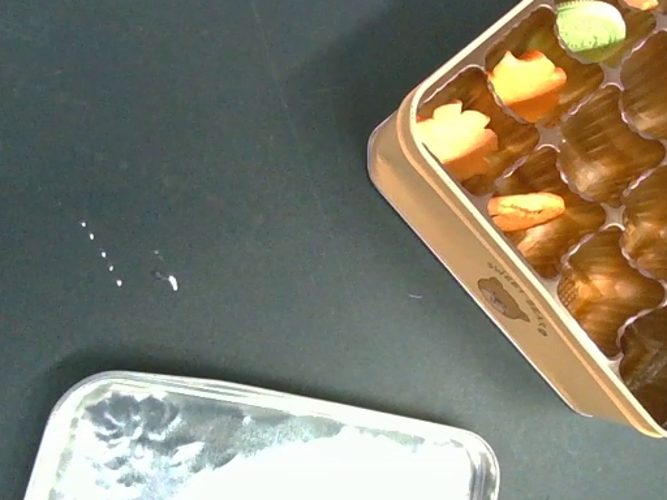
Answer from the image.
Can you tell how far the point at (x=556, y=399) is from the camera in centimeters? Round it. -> 27cm
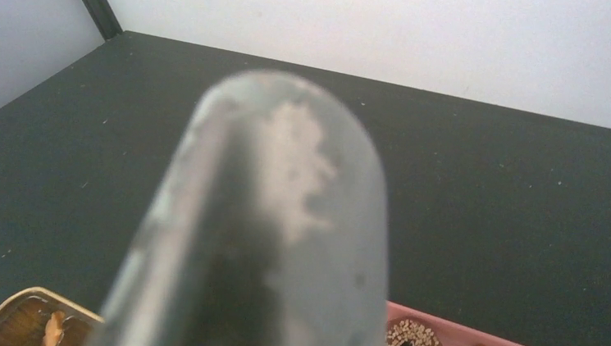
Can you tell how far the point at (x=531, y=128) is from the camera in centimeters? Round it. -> 35cm
